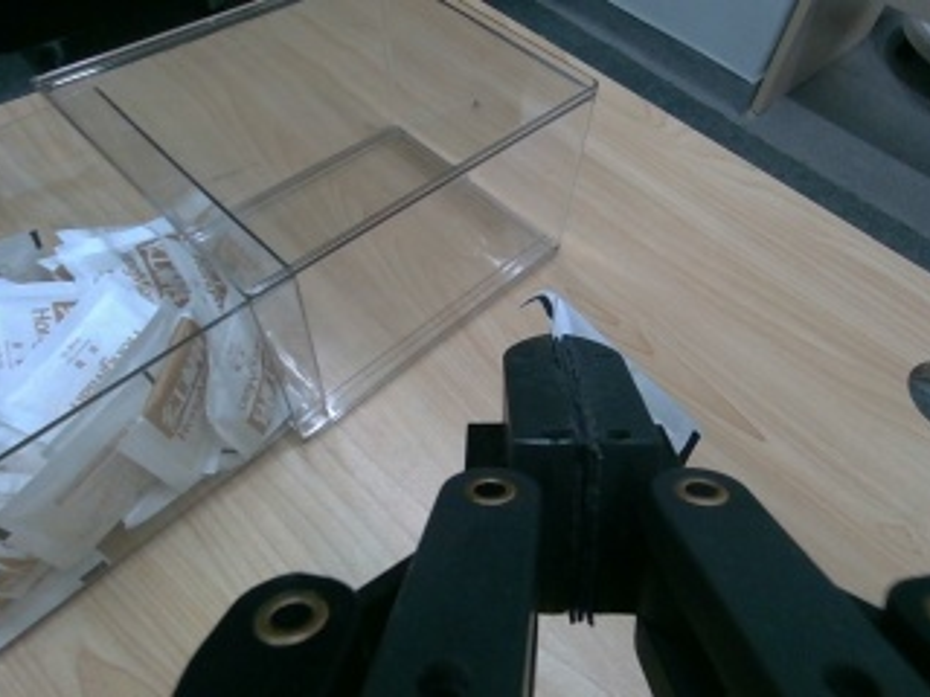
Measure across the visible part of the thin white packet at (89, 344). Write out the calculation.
Physical span ≈ 6.5 cm
Endpoints: (14, 426), (136, 294)
Apparent span = √((136 - 14)² + (426 - 294)²) = 180 px
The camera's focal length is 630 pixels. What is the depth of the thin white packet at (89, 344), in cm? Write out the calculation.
Distance = focal length × physical span / apparent span = 630 × 6.5 / 180 = 22.8 cm
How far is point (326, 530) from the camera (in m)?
0.28
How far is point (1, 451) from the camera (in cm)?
21.8
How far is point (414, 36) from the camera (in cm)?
36.6
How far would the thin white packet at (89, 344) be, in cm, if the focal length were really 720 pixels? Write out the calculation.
Distance = focal length × physical span / apparent span = 720 × 6.5 / 180 = 26.0 cm
